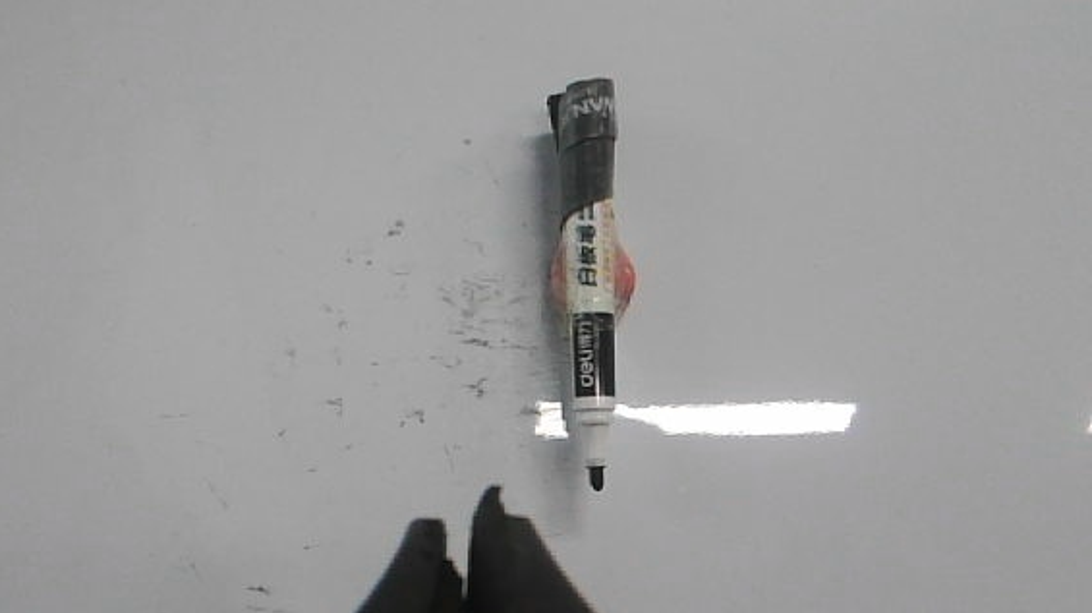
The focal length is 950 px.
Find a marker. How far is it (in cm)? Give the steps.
Pixel: (592, 275)
Endpoints: (571, 83), (609, 425)
Size in the image = √((609 − 571)² + (425 − 83)²) = 344 px
True size ≈ 11.3 cm
Distance = focal length × true size / size in the image = 950 × 11.3 / 344 = 31.2 cm
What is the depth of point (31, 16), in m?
0.351
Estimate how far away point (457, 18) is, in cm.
35.0
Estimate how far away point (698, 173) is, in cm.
34.3
